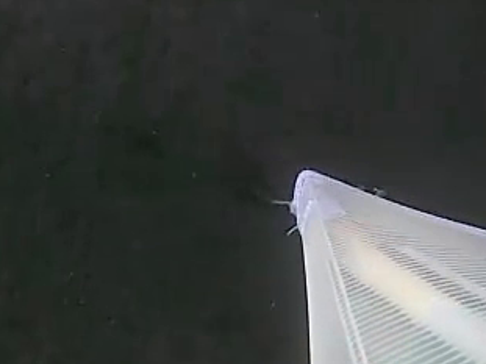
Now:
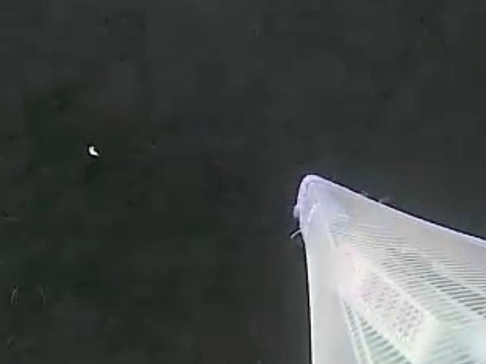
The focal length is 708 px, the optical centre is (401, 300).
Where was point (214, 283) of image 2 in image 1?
[10, 232]
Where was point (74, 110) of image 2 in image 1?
out of view
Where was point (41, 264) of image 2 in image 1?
out of view
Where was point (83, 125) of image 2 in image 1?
out of view
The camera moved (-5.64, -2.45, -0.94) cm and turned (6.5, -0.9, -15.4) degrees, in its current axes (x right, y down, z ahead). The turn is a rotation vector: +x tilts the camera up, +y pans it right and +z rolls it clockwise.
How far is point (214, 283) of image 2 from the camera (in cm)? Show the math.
In image 1: (10, 232)
Lens distortion: small
Without the rotation = (10, 232) rotated by (-6.5, 0.9, 15.4) degrees = (50, 214)
Parallax in x = 50 - 214 = -164 px
Pixels from centre = 50 - 401 = -351 px
Depth = (focal length · move right - pixels from centre · move ahead) / parallax = (708 · (-5.64) - (-351) · (-0.94)) / (-164) = (-3993.12 - 329.94) / (-164) = -4323.06 / (-164) = 26.4 cm
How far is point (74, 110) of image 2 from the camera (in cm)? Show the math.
In image 1: out of view, so can't triangulate
Depth by eye ≈ 26.5 cm
